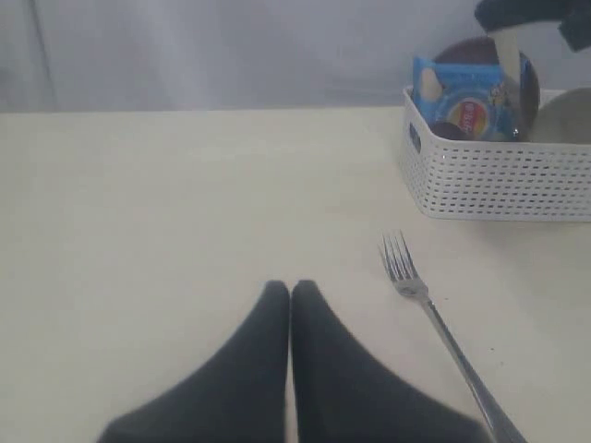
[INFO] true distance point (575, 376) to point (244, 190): 33.6 cm
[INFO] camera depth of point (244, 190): 50.0 cm
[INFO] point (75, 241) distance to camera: 42.1 cm
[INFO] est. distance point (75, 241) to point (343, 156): 31.7 cm
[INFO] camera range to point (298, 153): 57.4 cm
